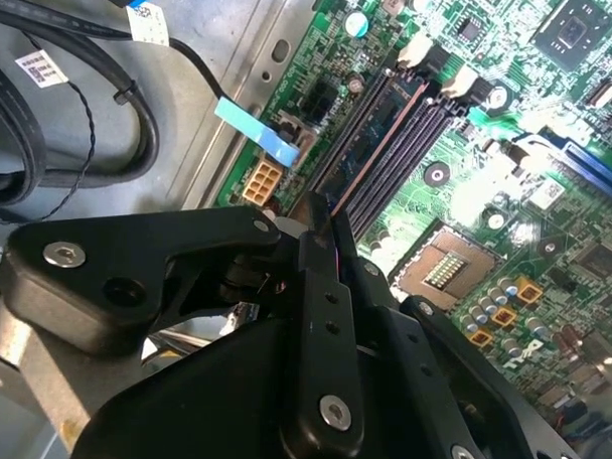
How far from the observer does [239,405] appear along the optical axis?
65 millimetres

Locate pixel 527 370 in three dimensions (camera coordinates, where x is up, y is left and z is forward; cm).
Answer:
(-8.7, -13.7, 24.2)

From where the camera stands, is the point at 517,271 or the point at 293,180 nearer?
the point at 293,180

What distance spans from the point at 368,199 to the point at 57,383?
0.14 m

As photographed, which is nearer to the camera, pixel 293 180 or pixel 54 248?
pixel 54 248

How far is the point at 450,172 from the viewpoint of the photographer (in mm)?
178

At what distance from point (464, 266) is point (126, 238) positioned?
0.17 m

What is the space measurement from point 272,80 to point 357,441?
5.63 inches

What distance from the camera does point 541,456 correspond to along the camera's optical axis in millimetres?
78

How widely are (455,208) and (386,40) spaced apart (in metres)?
0.08

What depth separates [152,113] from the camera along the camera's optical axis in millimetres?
176

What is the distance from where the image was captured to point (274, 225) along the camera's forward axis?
11.8cm

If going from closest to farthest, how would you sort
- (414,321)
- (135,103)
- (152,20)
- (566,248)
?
(414,321), (152,20), (135,103), (566,248)

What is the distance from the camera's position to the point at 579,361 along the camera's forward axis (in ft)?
0.75

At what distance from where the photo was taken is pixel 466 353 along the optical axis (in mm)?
101

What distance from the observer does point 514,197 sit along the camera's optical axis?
0.18m

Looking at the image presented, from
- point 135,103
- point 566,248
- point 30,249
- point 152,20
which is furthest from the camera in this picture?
point 566,248

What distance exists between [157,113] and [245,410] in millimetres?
149

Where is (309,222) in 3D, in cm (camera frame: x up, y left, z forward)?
(0.2, -0.1, 13.9)

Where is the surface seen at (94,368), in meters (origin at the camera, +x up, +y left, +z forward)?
(-0.023, 0.035, 0.065)

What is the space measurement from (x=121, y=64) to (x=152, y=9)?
0.04 metres

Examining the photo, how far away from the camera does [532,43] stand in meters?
0.15

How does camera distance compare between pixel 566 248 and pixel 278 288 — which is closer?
pixel 278 288
